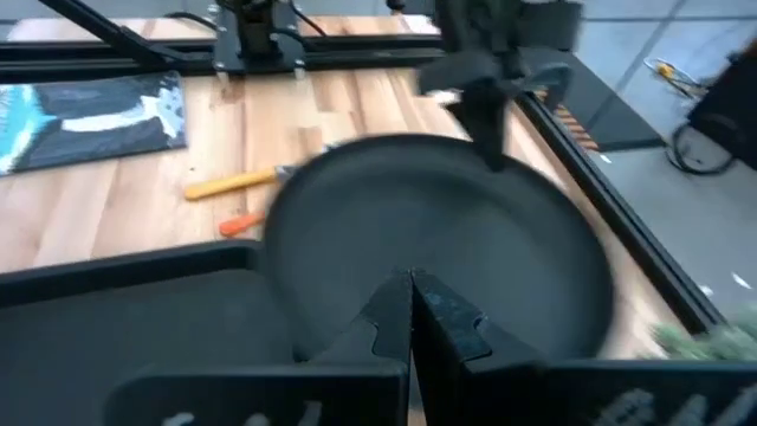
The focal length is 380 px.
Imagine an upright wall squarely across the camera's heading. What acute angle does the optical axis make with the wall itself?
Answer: around 39 degrees
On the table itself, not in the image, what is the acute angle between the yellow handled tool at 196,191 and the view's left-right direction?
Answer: around 25 degrees
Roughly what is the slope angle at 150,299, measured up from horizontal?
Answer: around 2 degrees
